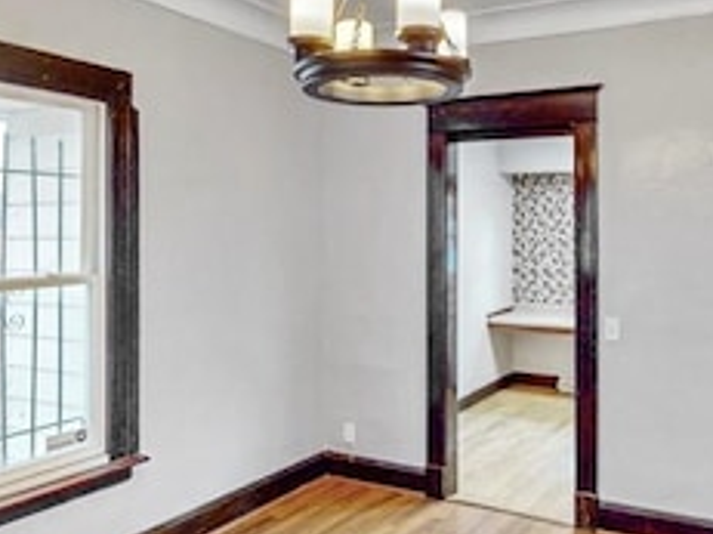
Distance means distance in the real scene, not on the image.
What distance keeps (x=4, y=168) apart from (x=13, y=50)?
0.45m

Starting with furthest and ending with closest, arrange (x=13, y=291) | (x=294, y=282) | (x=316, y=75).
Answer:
(x=294, y=282) > (x=13, y=291) > (x=316, y=75)

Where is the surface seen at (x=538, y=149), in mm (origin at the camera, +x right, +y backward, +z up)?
(1767, -7234, 1099)

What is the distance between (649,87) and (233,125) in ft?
7.07

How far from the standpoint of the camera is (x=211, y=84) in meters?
4.13

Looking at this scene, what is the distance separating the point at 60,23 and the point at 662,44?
2.72 meters

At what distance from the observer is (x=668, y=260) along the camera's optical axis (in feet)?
12.2

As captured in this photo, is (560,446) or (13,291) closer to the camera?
(13,291)

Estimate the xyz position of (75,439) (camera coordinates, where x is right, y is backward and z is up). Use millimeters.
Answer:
(-1185, -3545, -760)

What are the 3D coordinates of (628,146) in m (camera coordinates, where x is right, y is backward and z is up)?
(1.40, -3.83, 0.61)

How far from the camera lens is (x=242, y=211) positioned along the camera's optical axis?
170 inches

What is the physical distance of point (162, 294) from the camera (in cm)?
384

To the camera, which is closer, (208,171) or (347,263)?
(208,171)

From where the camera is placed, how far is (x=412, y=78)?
2032 millimetres

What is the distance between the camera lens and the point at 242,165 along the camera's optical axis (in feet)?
14.2

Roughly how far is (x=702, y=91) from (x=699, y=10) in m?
0.38

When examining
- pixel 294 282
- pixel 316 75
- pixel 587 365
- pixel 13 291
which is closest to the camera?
pixel 316 75

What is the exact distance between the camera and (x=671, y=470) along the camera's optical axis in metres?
3.68

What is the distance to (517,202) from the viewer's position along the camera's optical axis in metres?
7.98

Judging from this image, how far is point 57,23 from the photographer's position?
3.38 meters

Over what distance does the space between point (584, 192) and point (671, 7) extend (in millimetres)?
979

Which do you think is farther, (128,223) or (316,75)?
(128,223)

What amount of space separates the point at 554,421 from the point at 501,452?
1.02m
